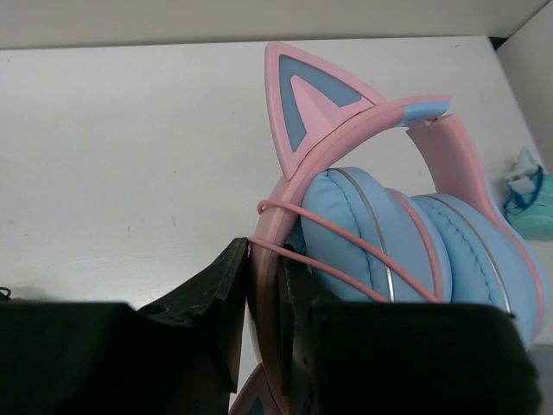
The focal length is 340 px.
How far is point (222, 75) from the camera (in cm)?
59.1
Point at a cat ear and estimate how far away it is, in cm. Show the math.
Pixel: (314, 95)
Endpoints: (265, 54), (329, 132)
Size in pixels = sqrt((329 - 265)^2 + (132 - 54)^2) = 101 px
True size: about 3.8 cm
Distance = focal length * true size / size in pixels = 340 * 3.8 / 101 = 12.8 cm
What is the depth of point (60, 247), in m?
0.46
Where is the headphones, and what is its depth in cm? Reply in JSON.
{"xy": [377, 244], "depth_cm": 11.0}
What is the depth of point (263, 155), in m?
0.56
